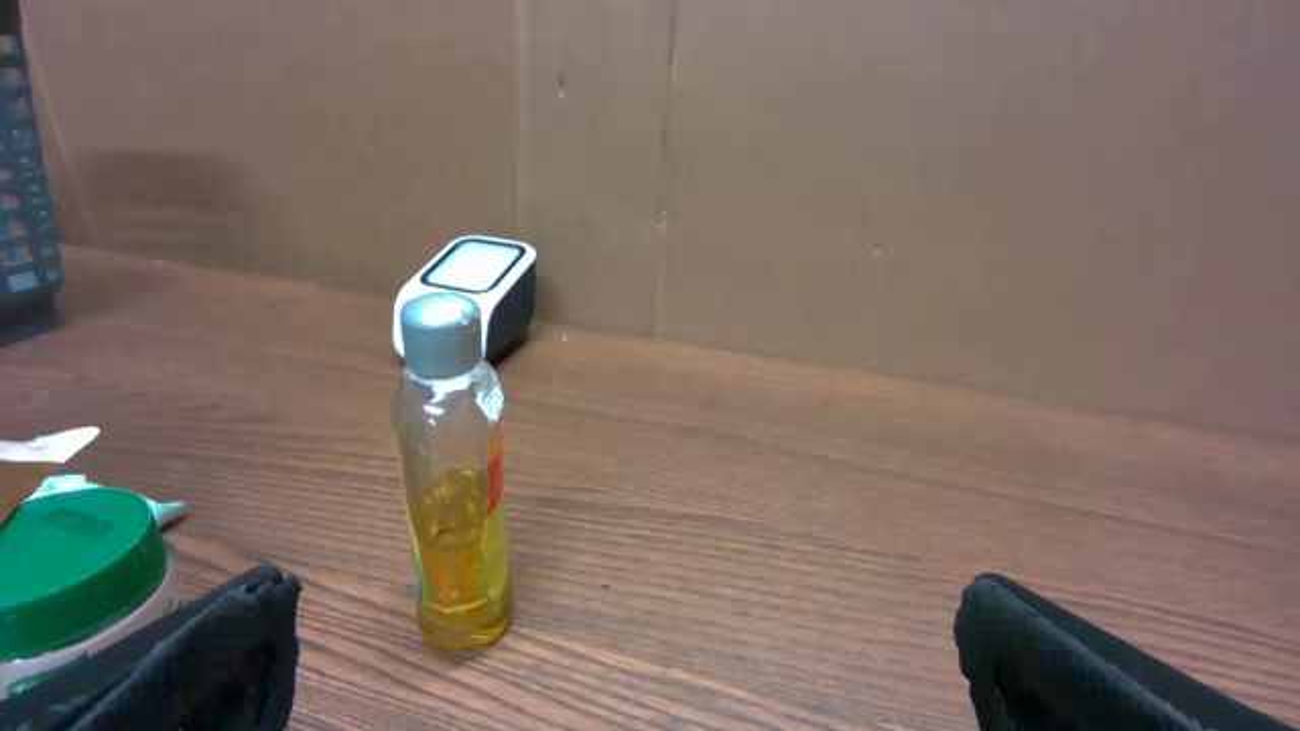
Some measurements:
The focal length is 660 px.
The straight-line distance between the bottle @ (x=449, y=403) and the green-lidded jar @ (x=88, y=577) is 13.6 cm.
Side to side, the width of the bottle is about 3.9 cm.
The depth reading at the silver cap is 25.3 cm.
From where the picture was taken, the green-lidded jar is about 22.9 cm away.
